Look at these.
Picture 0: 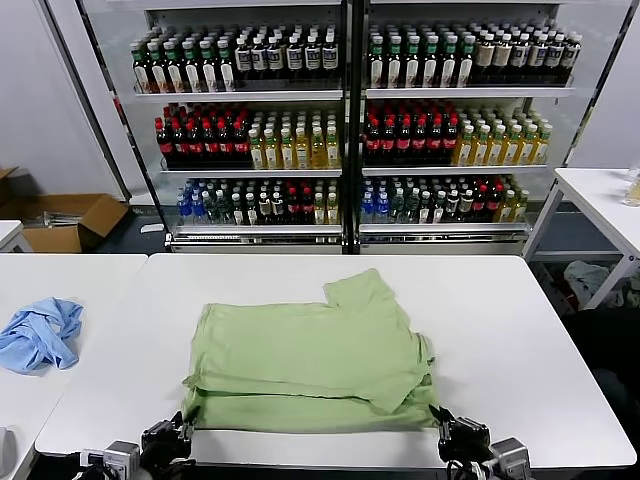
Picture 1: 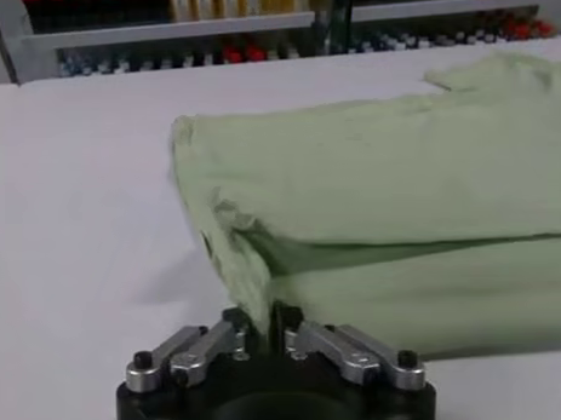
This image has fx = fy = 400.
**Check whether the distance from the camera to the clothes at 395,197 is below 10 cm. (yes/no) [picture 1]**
No

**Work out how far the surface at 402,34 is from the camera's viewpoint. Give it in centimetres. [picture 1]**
Roughly 147.7 cm

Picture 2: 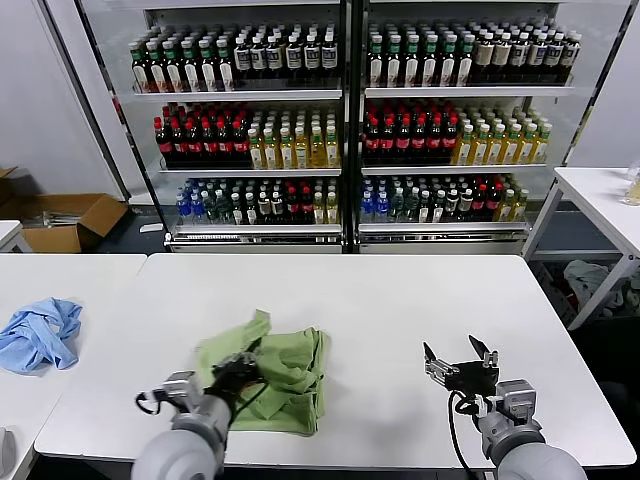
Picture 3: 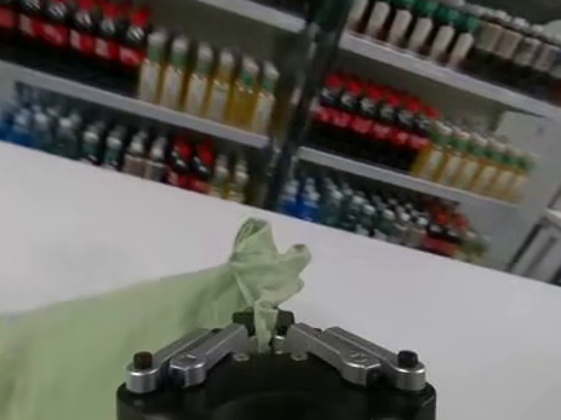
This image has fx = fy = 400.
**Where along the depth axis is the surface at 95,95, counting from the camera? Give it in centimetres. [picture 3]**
Roughly 113.3 cm

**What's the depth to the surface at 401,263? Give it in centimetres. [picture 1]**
Roughly 28.8 cm

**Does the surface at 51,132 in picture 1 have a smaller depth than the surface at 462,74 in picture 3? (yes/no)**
Yes

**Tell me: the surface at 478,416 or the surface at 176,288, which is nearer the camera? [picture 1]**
The surface at 478,416

